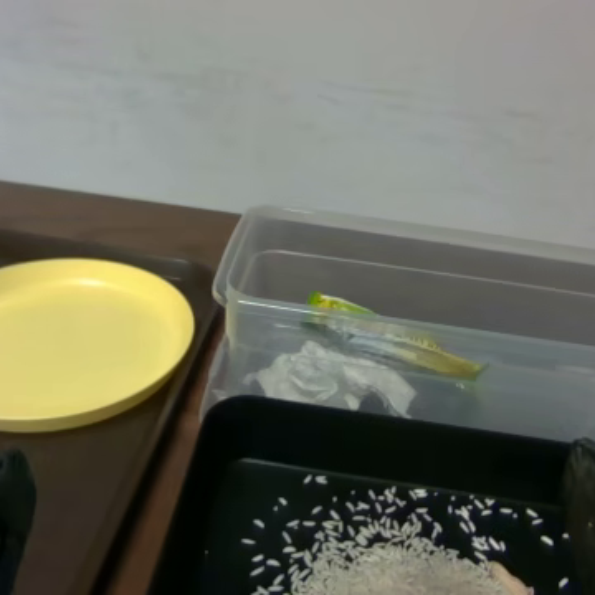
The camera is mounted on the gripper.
### The yellow plate at (47,344) sideways from the fingers: how far? Roughly is fine. Tell me briefly.
7 inches left or so.

### I want to know how far the yellow plate at (47,344) is from the camera. Roughly is fine. Tell me briefly.
About 15 inches.

